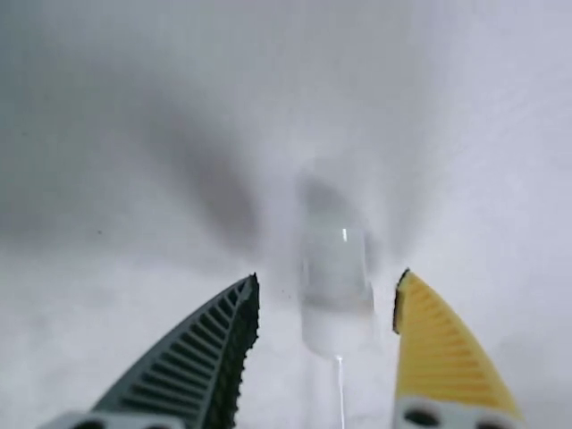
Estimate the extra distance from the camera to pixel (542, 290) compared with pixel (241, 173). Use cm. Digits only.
2

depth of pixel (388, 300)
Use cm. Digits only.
15

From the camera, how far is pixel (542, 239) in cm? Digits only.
14

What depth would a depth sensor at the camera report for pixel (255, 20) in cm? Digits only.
11

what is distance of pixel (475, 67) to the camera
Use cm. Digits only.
12

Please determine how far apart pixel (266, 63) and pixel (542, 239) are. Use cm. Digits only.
11

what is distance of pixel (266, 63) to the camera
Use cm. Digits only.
12

